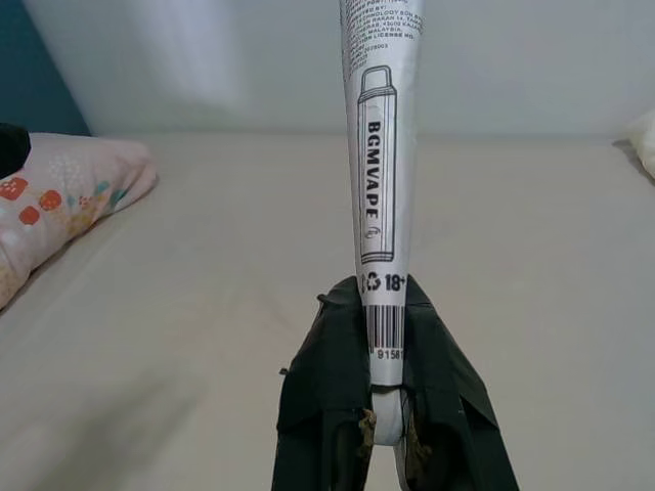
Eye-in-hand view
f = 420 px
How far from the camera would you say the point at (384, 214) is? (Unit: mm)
83 mm

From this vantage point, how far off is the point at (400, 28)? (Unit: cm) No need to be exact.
9 cm

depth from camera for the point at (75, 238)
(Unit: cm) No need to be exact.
73 cm

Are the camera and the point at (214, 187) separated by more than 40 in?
No

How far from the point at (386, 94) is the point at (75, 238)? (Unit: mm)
787 mm

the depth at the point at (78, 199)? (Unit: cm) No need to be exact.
71 cm

